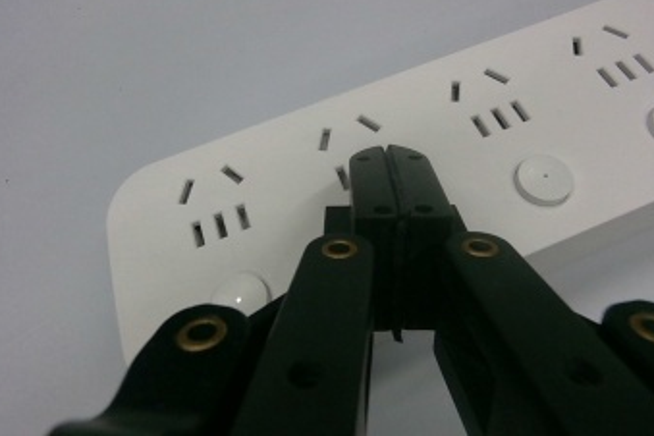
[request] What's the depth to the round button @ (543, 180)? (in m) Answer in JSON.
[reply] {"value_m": 0.111}
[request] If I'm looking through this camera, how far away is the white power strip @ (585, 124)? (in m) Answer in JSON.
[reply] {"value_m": 0.119}
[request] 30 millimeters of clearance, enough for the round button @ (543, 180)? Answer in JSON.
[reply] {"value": true}
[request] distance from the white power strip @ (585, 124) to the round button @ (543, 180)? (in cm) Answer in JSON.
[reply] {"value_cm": 2.4}
